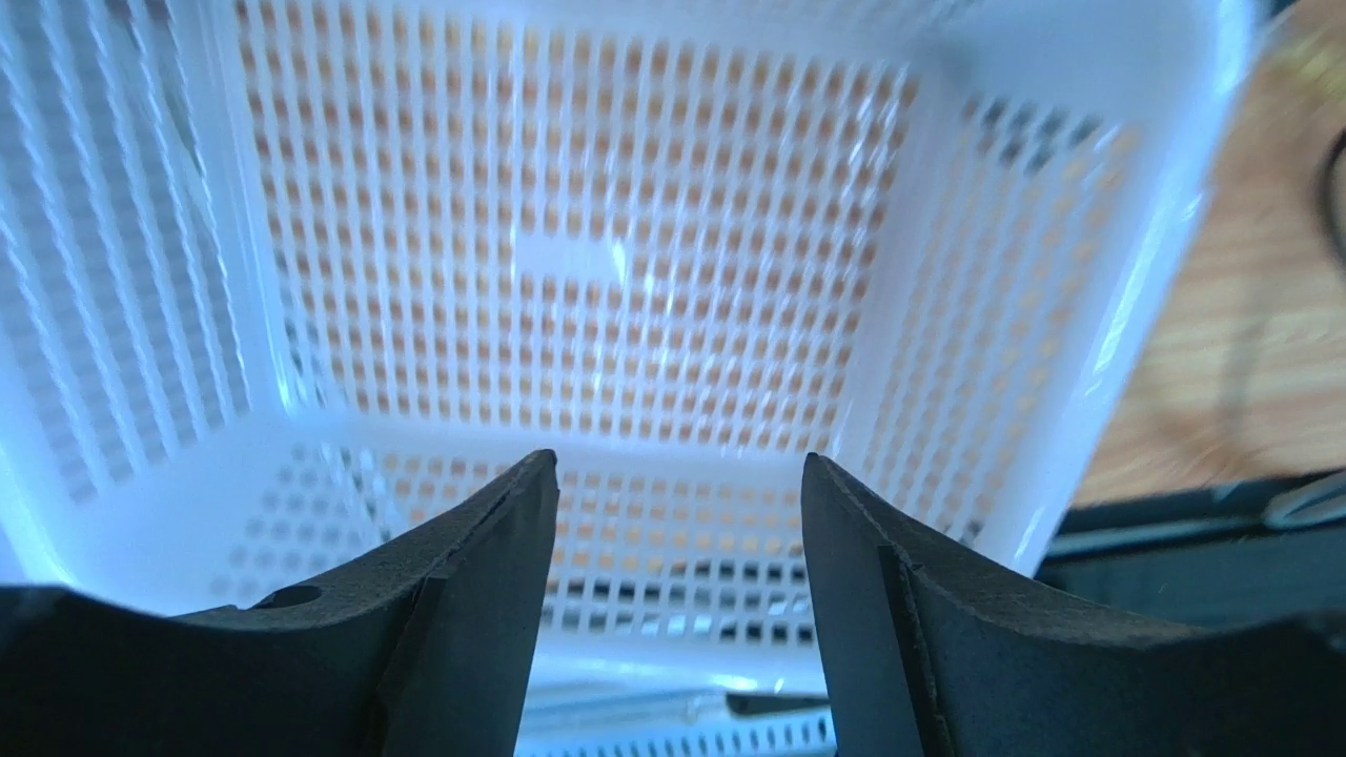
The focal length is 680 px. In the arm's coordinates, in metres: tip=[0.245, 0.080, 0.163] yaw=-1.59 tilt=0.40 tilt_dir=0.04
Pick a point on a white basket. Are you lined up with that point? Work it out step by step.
White basket: at (689, 240)
Where the gripper would land: (692, 258)
Offset right in the image ≈ -0.001 m
Offset up in the image ≈ 0.007 m
Image right, in the arm's axes = (cos(yaw), sin(yaw)) = (cos(-1.59), sin(-1.59)) = (-0.019, -1.000)
Image up, in the arm's axes = (-sin(yaw), cos(yaw)) = (1.000, -0.019)
Move = offset right × image right + offset up × image up = -0.001 × (-0.019, -1.000) + 0.007 × (1.000, -0.019) = (0.007, 0.001) m
New position = tip + move = (0.245, 0.080) + (0.007, 0.001) = (0.252, 0.081) m
Length of the move = √(0.007² + 0.001²) = 0.007 m
Lined up (within 0.02 m)? 0.007 < 0.02, so yes
